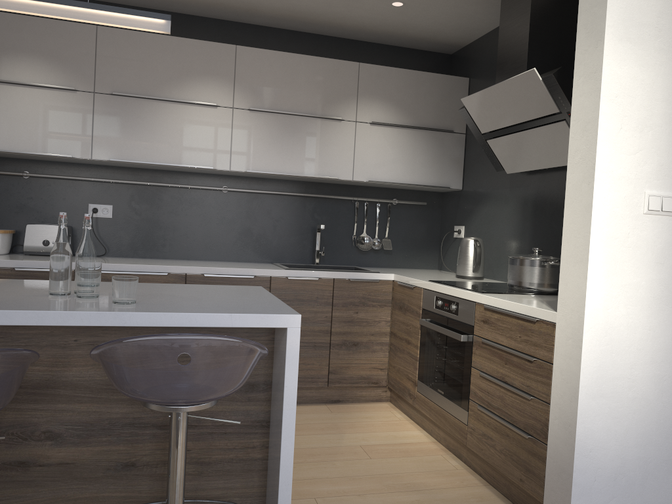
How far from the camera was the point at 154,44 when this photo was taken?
11.7 feet

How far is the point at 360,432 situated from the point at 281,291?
0.95 meters

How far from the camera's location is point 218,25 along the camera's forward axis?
13.0ft

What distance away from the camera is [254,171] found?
375cm

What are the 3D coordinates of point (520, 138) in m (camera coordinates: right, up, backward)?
(1.00, 0.62, -3.15)

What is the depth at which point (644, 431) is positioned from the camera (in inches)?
83.7

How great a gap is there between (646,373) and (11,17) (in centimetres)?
369

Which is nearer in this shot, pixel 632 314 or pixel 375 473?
pixel 632 314

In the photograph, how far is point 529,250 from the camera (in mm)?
3361

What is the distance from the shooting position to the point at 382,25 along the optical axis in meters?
3.91

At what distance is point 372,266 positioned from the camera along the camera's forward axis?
435cm

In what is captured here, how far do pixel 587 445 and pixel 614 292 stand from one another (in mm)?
550

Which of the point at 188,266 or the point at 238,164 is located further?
the point at 238,164

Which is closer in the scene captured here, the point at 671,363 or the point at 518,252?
the point at 671,363

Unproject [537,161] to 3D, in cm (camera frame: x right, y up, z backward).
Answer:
(109, 49, -316)

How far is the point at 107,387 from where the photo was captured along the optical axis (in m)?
1.80

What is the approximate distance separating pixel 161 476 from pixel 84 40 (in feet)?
8.85

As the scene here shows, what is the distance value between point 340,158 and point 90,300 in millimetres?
2382

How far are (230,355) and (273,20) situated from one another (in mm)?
3049

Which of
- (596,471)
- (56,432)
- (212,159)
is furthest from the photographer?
(212,159)

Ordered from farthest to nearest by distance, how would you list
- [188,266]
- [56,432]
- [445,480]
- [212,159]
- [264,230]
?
[264,230] > [212,159] > [188,266] > [445,480] > [56,432]

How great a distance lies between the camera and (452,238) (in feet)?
14.1

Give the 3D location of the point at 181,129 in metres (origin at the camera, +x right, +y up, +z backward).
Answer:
(-0.96, 0.76, -3.62)
